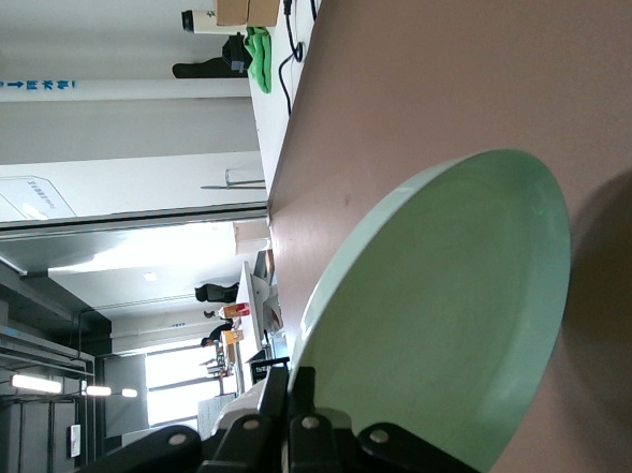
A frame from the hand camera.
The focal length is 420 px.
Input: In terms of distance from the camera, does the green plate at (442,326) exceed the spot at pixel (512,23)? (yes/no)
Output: No.
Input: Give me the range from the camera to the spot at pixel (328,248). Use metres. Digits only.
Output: 0.690
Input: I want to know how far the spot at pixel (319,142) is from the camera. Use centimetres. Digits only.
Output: 66.7
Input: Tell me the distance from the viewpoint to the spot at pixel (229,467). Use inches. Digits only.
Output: 3.6
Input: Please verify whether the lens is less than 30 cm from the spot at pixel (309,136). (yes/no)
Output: No.
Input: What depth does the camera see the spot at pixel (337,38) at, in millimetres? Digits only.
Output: 537
